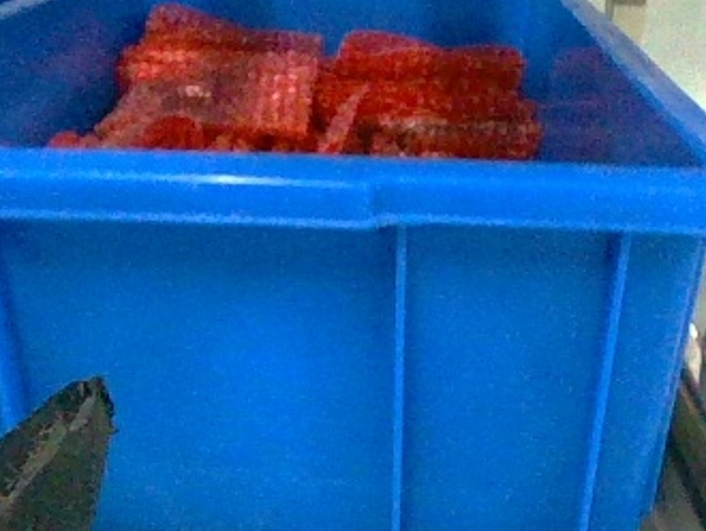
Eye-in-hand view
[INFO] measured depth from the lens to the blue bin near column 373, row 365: 274 mm
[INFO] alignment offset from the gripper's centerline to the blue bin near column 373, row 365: left: 10 mm; down: 109 mm
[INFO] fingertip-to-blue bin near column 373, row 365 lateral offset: left: 10 mm
